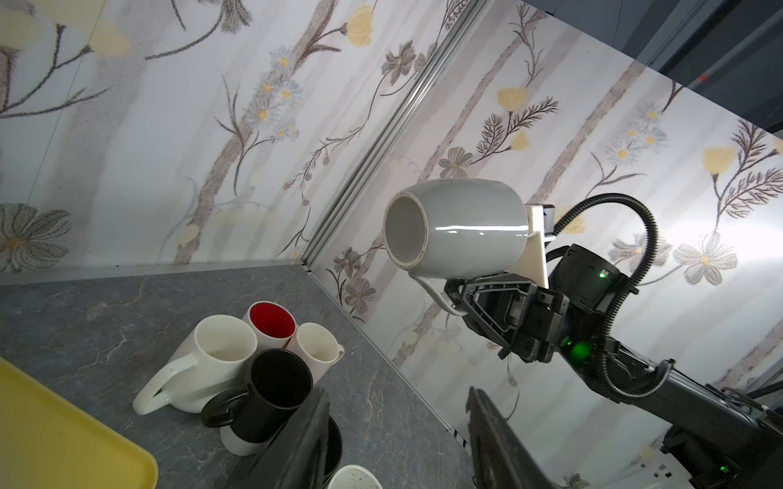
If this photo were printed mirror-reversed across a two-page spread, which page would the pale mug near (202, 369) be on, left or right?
right
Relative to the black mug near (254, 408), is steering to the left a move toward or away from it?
toward
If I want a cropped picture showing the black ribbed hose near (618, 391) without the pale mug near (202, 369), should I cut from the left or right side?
left
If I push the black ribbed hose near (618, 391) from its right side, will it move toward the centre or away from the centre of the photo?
toward the centre
